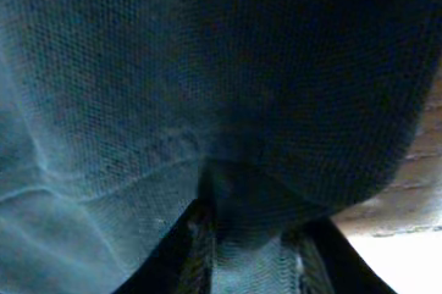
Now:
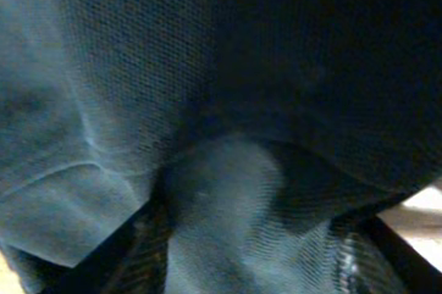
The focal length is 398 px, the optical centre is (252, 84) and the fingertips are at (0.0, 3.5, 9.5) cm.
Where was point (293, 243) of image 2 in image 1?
[248, 259]
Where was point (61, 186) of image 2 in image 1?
[11, 213]
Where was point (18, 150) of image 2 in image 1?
out of view
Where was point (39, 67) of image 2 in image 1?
out of view
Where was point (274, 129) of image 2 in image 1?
[226, 150]
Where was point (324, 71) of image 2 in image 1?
[271, 94]
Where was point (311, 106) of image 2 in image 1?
[261, 128]
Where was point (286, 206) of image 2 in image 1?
[241, 225]
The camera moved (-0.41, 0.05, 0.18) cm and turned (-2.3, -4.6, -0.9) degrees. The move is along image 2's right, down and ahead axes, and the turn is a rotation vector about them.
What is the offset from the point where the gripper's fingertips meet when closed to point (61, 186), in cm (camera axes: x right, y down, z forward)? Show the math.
Match in image 1: (11, 213)
Lens distortion: small
With the camera's turn undone = (11, 213) rotated by (2.3, 4.6, 0.9) degrees = (53, 187)
Shift in x = 53 - 61 = -8 px, too small to triangulate
Depth: about 11.9 cm
Right of the camera = (x - centre x) * depth / focal length = (61 - 252) * 11.9 / 398 = -5.7 cm
Down from the camera = (y - centre y) * depth / focal length = (186 - 84) * 11.9 / 398 = 3.0 cm
Offset = (right, down, depth) - fingertips = (-5.7, 3.0, 11.9) - (0.0, 3.5, 9.5) = (-5.7, -0.5, 2.4) cm
Between the fingers? no
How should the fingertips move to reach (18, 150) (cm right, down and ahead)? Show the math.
Match in image 1: out of view, so can't triangulate
Depth: about 11.9 cm
Right of the camera = (x - centre x) * depth / focal length = (18 - 252) * 11.9 / 398 = -7.0 cm
Down from the camera = (y - centre y) * depth / focal length = (150 - 84) * 11.9 / 398 = 2.0 cm
Offset = (right, down, depth) - fingertips = (-7.0, 2.0, 11.9) - (0.0, 3.5, 9.5) = (-7.0, -1.5, 2.4) cm
Between the fingers? no
